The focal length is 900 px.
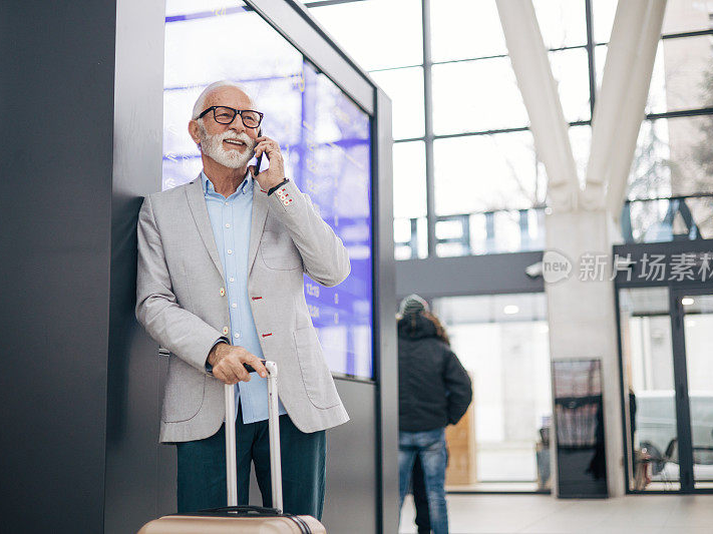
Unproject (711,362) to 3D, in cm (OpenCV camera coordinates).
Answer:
(405, 109, 1028)

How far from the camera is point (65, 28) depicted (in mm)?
2412

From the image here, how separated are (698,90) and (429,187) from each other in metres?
3.81

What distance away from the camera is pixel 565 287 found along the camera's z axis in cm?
1053

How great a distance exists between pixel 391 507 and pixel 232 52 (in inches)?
105

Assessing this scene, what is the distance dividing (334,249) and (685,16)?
11510 millimetres

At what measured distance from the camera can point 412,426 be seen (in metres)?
5.21

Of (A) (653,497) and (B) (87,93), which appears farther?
(A) (653,497)

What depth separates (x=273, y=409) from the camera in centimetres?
208

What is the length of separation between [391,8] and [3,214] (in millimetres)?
11768

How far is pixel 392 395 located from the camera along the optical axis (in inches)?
196

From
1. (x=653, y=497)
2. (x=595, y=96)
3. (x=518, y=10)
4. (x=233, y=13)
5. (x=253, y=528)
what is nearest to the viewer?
(x=253, y=528)

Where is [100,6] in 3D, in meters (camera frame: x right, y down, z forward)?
(-0.68, -0.69, 2.41)

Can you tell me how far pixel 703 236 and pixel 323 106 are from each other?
8.28 meters

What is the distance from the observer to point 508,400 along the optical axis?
12.5 metres

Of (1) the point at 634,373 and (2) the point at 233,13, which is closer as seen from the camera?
(2) the point at 233,13

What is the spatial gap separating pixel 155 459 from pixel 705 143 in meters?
10.9

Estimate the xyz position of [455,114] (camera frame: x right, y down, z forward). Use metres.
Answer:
(1.40, -2.15, 12.74)

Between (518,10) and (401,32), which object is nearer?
(518,10)

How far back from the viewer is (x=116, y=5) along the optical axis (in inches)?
94.5

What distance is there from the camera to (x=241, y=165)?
2.36 meters

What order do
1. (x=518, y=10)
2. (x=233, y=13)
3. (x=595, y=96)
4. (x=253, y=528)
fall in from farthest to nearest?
(x=595, y=96) → (x=518, y=10) → (x=233, y=13) → (x=253, y=528)

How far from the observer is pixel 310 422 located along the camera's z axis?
2306 mm
